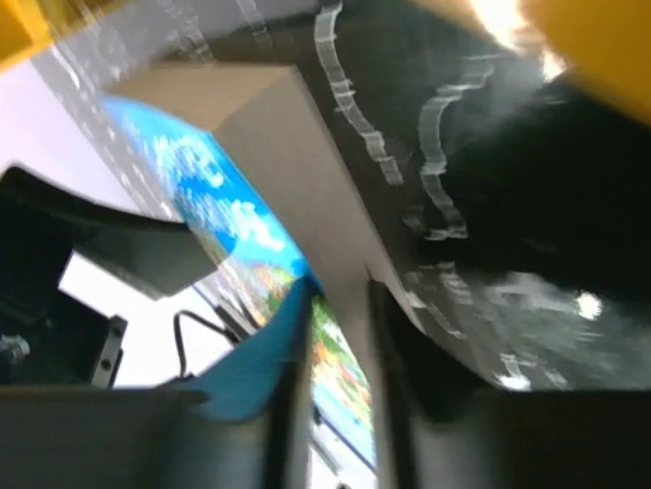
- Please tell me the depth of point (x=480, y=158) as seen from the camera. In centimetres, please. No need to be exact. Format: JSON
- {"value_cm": 9}
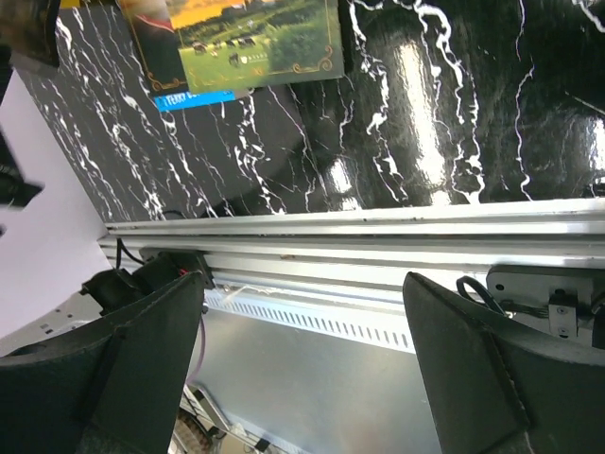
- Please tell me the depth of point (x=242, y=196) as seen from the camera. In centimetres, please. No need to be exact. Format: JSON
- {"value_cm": 45}
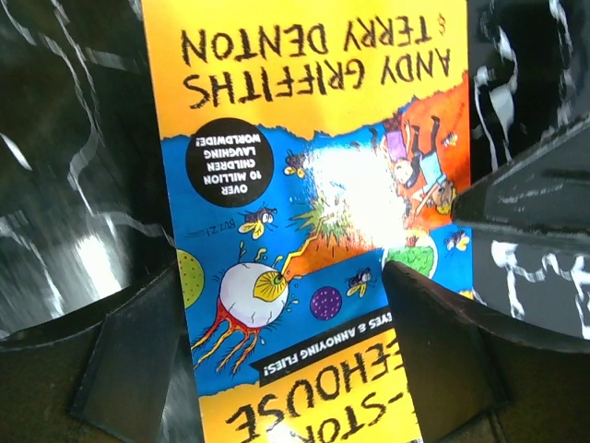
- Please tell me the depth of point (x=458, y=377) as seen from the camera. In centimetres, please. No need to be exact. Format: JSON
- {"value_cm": 9}
